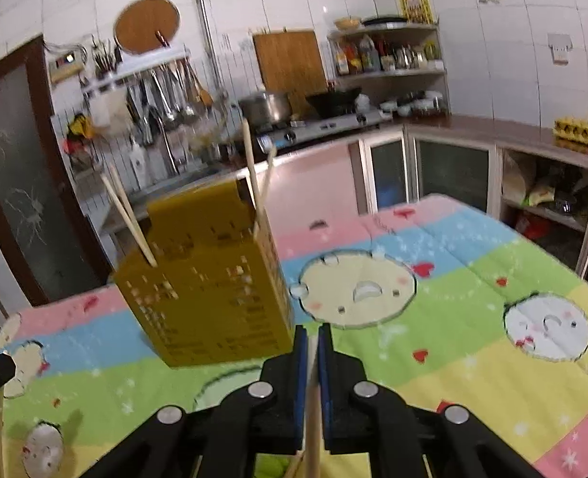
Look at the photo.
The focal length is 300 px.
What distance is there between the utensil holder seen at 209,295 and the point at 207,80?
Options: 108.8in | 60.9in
60.9in
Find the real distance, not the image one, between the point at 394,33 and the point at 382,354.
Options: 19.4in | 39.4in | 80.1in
80.1in
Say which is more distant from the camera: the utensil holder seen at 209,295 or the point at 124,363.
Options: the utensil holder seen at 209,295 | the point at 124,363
the point at 124,363
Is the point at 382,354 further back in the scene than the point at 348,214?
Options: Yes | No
No
